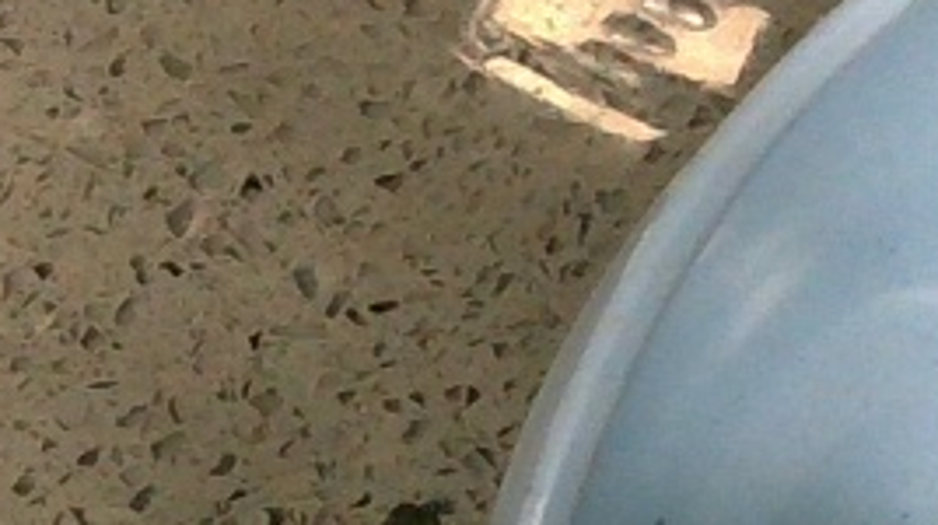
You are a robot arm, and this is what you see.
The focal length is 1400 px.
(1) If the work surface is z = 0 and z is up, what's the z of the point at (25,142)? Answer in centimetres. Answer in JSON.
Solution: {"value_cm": 0.0}
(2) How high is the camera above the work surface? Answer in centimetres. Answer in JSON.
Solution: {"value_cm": 13.8}
